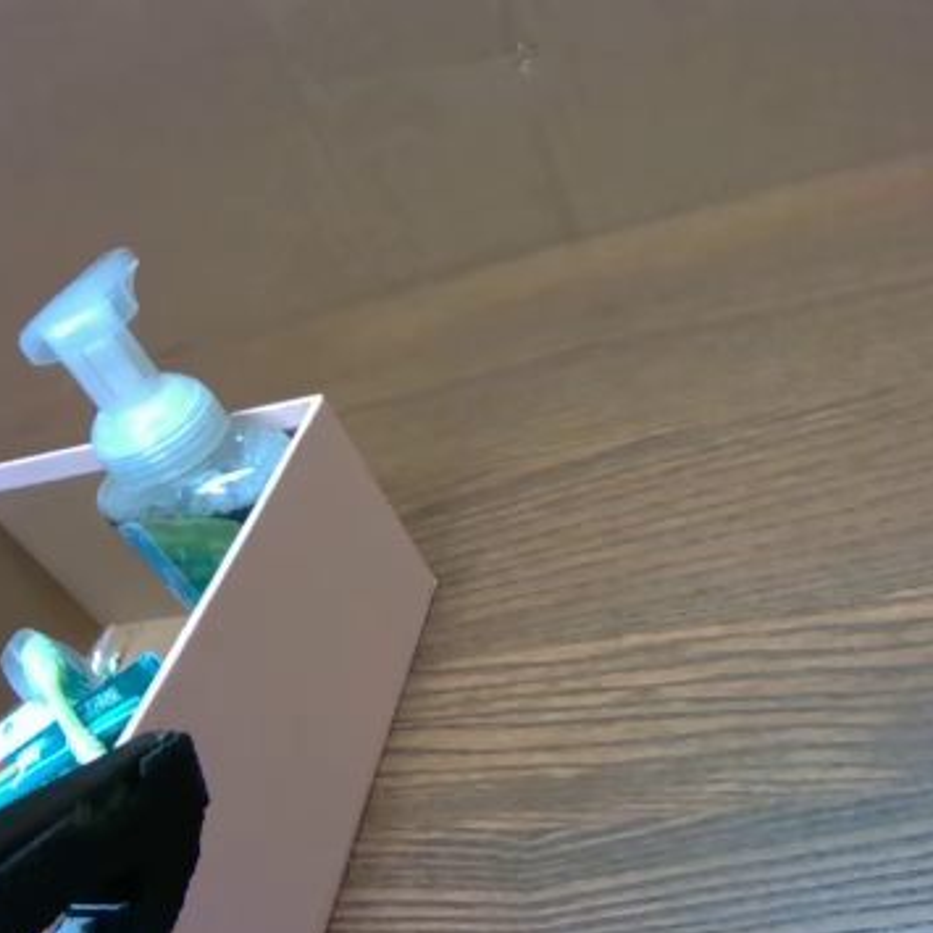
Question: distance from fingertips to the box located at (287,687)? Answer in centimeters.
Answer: The box located at (287,687) is 19.7 cm away.

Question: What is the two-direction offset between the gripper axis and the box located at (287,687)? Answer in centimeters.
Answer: Move 9.6 cm to the left and 10.0 cm down.

